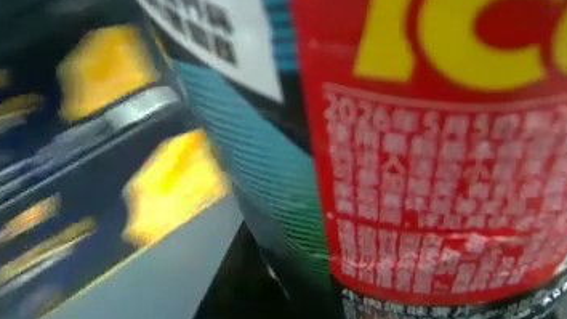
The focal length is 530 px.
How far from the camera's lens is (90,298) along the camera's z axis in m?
0.351

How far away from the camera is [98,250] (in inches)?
13.73

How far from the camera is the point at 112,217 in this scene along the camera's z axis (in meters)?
0.338

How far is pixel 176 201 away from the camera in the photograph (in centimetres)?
36.3

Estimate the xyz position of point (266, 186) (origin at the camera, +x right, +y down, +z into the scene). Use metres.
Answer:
(-0.002, 0.003, 0.060)

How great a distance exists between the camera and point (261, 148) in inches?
2.17

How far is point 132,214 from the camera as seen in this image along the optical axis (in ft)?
1.138

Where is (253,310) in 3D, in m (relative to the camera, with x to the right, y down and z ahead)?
(-0.004, 0.024, 0.085)

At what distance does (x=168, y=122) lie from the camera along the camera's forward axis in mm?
322

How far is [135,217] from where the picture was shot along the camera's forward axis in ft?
1.144

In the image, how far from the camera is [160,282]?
35.4cm
